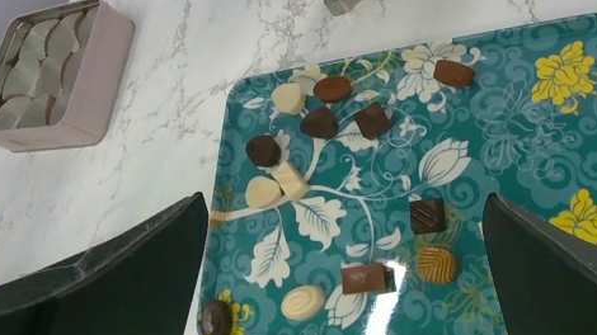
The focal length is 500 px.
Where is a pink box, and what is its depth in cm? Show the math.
Position in the image: (59, 69)
Opposite edges: (29, 150), (84, 0)
Size in the image = √((84 − 29)² + (150 − 0)²) = 160 px
Real size ≈ 20.6 cm
Distance from the camera = focal length × real size / size in the image = 500 × 20.6 / 160 = 64.4 cm
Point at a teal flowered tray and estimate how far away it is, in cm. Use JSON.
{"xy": [546, 132], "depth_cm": 39.2}
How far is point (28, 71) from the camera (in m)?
0.659
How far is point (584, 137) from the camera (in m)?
0.380
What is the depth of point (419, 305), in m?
0.383
